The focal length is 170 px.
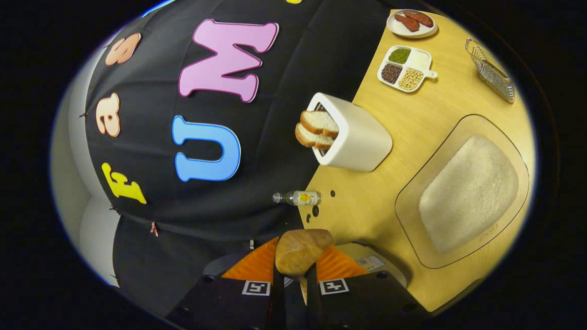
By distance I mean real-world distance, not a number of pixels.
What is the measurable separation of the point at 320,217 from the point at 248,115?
52.0 cm

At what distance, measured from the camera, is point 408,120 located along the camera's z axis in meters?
0.301

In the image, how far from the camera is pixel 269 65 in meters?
0.445

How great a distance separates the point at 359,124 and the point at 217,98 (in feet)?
1.498

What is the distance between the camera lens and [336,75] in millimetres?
505

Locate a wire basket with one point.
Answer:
[490, 69]

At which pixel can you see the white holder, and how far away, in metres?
[352, 138], 0.290 metres

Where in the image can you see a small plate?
[412, 23]

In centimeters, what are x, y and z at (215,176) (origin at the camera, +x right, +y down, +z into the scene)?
(-32.7, 5.6, 63.0)

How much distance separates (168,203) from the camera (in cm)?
60.8

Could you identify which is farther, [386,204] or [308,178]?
[308,178]

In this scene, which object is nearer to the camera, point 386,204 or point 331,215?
point 386,204

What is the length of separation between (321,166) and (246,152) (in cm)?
31.3

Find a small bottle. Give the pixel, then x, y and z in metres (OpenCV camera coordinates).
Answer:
[299,198], at (0.020, 0.136, 0.580)

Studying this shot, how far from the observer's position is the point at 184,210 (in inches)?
25.66

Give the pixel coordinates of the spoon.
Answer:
[301, 250]

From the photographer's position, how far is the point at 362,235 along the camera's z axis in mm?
391

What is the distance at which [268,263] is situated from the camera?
0.083 m

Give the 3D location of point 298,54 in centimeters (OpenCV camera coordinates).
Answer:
(1.8, -42.8, 43.6)

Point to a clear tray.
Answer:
[412, 207]

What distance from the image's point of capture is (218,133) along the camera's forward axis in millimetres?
540

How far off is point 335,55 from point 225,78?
0.400m

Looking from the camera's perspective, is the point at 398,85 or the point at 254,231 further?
the point at 254,231
